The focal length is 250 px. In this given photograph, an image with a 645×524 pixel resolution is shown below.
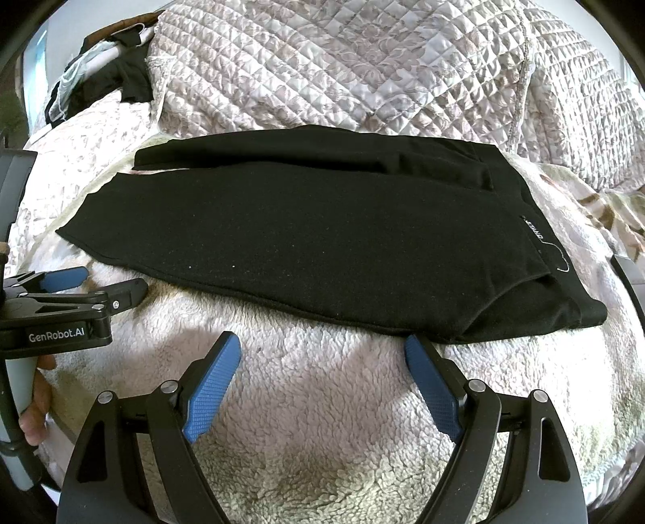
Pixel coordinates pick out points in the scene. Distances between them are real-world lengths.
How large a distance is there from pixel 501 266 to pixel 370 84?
38.7 cm

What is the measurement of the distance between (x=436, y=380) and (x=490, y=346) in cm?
5.5

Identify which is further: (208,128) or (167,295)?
(208,128)

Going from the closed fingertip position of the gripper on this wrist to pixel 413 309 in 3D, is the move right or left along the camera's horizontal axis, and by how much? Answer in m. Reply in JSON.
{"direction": "right", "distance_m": 0.045}

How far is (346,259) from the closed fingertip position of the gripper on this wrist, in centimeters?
4.9

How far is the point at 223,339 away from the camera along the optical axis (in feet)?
0.331

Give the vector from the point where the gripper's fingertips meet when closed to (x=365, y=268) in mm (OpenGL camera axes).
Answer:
(24, 38, -11)

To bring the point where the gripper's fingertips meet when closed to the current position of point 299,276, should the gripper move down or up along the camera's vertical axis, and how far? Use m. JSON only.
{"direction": "up", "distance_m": 0.034}

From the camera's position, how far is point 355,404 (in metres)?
0.093

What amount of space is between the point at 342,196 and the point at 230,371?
162 millimetres

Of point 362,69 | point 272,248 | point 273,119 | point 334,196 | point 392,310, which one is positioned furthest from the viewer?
point 273,119

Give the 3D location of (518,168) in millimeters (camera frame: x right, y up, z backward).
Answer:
(296, 153, -260)

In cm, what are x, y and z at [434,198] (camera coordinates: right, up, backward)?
(10.2, 6.4, -19.9)

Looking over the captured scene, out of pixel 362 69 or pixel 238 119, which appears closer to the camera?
pixel 362 69

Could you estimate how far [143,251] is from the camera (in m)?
0.159

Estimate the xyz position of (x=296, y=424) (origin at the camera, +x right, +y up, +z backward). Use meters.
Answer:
(-0.010, -0.063, -0.088)

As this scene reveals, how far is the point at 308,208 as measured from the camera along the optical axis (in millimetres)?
190

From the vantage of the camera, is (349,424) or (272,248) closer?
(349,424)

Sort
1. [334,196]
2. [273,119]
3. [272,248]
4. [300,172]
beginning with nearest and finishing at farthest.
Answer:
[272,248]
[334,196]
[300,172]
[273,119]

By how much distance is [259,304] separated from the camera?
0.126 metres

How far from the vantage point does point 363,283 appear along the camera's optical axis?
0.132m

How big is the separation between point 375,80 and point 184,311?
17.67 inches

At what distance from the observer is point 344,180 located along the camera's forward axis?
226 mm

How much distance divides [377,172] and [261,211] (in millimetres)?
132

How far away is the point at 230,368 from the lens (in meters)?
0.097

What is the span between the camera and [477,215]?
181 mm

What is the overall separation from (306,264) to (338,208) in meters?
0.068
